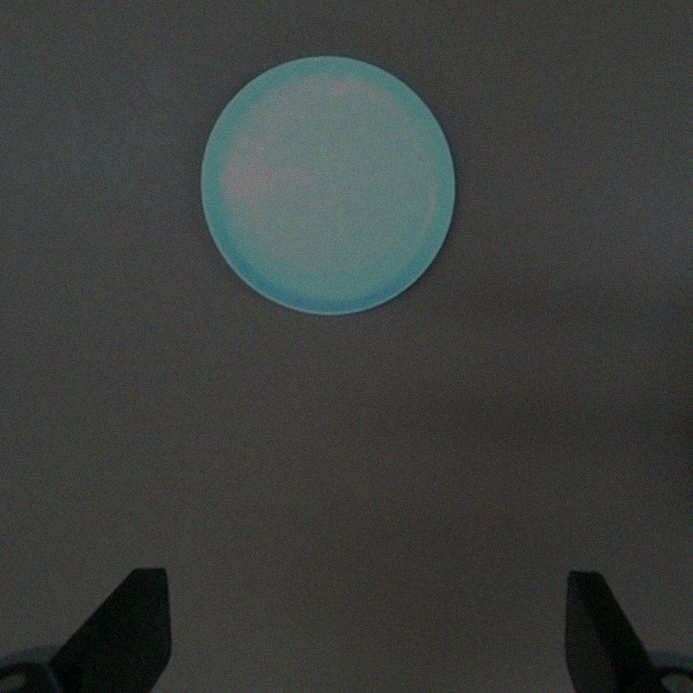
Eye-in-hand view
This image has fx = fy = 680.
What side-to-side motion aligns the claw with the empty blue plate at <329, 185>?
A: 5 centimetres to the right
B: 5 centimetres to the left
B
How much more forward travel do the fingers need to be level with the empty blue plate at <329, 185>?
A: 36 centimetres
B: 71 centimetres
A
